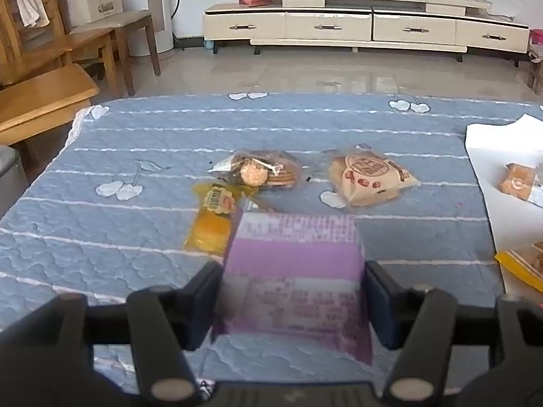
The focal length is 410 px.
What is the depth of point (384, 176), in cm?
40.6
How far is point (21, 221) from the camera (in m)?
0.40
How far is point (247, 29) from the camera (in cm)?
259.0
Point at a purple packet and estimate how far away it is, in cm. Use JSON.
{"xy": [291, 269], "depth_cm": 12.7}
